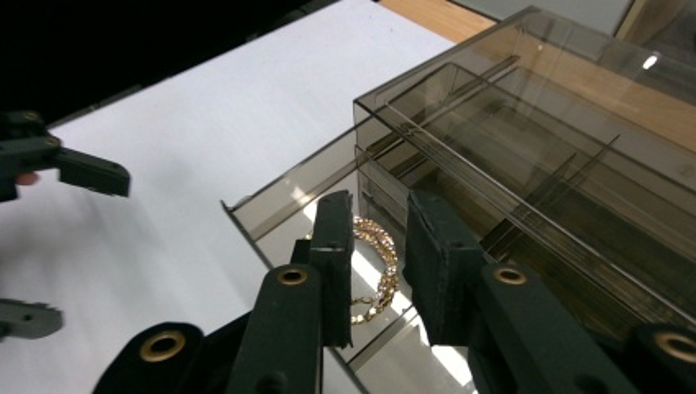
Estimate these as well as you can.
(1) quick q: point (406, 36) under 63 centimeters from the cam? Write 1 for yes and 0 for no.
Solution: 1
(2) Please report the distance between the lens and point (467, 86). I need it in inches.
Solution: ~7.1 inches.
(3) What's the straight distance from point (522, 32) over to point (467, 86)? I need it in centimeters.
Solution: ~6.6 centimeters.
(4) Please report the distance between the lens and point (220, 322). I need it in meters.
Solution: ~0.215 meters.
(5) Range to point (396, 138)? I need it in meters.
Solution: ~0.163 meters.
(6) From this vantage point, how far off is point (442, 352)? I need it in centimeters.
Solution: ~19.6 centimeters.
